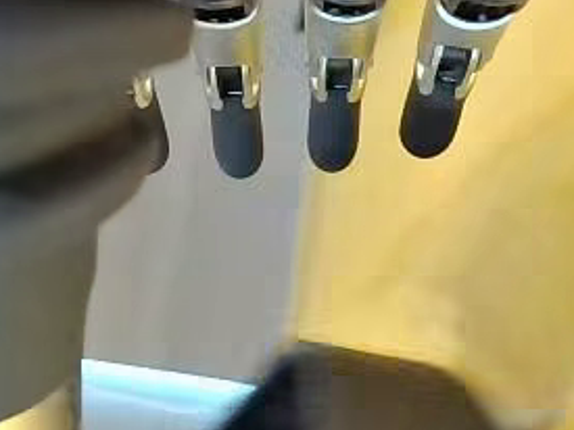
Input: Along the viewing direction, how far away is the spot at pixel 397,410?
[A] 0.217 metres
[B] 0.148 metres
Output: B
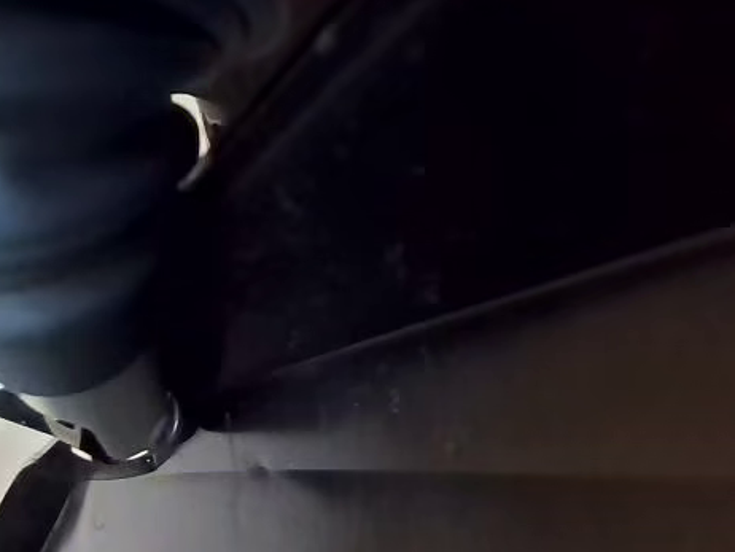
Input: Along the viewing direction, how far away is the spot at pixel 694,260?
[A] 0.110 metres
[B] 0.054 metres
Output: B
